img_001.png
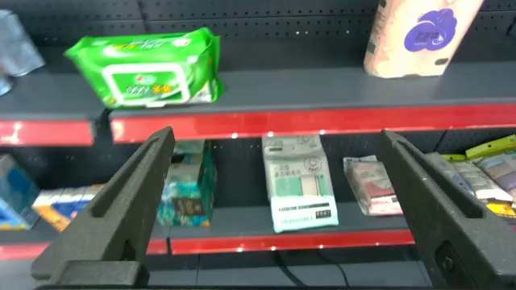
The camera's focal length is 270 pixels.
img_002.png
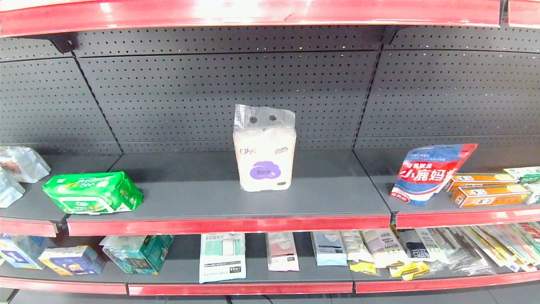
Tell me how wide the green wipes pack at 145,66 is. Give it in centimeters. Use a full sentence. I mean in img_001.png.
To fit around the green wipes pack at 145,66, the fingers should spread 11.6 cm.
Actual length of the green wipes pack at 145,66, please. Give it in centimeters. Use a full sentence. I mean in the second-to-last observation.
The longest visible dimension of the green wipes pack at 145,66 is 21.1 cm.
